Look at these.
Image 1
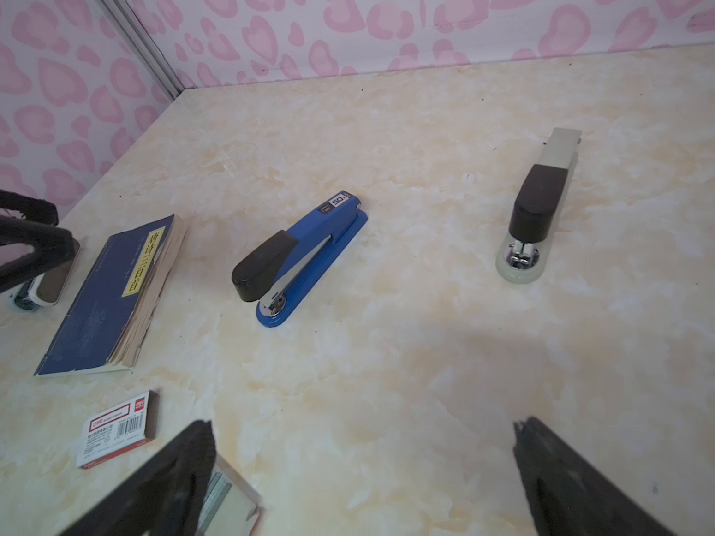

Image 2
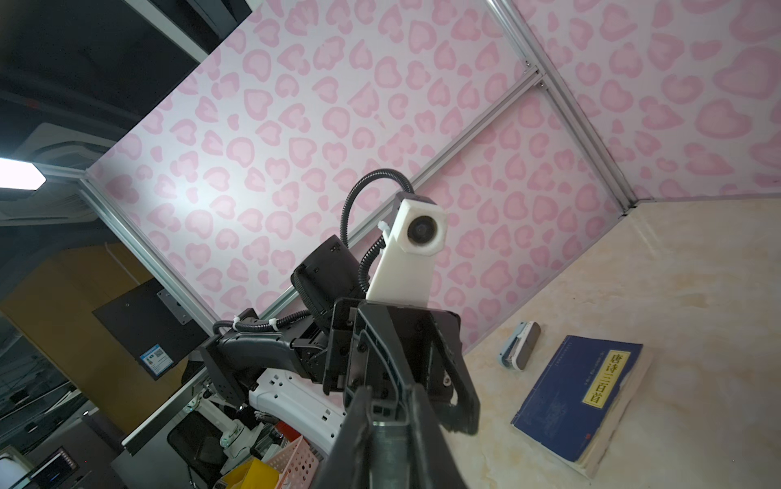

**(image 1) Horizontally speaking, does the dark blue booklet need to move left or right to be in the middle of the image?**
right

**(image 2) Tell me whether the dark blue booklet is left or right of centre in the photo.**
right

